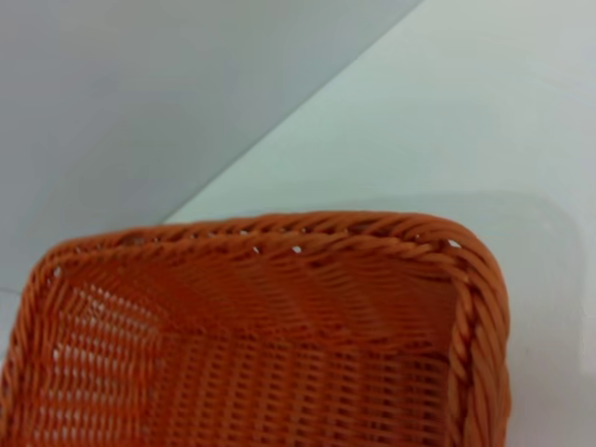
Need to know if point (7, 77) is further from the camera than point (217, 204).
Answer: no
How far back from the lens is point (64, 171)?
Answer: roughly 36.8 centimeters
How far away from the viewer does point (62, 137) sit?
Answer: roughly 34.9 centimeters
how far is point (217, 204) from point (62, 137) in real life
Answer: roughly 13.3 centimeters
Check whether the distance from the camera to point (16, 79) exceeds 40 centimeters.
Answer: no
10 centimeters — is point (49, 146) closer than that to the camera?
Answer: no
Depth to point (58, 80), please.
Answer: roughly 31.9 centimeters
